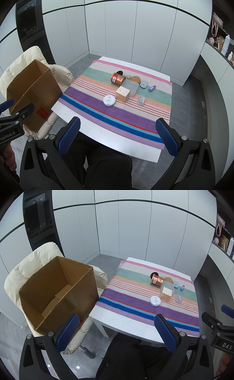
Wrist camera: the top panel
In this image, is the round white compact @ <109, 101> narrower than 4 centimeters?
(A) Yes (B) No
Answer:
(B)
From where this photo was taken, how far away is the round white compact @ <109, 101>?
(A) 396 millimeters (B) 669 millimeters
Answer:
(A)
